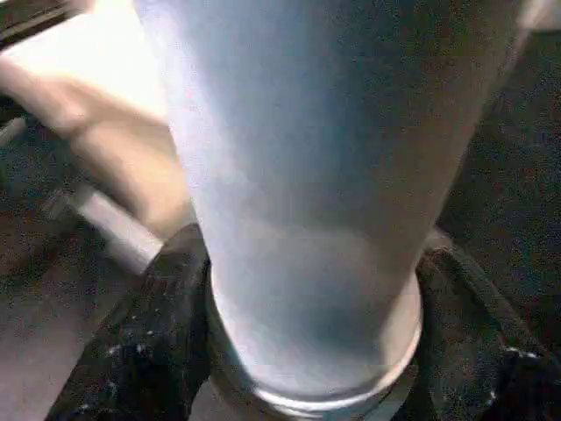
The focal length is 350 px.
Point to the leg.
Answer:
[298,220]

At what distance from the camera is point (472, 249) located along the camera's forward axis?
0.177m
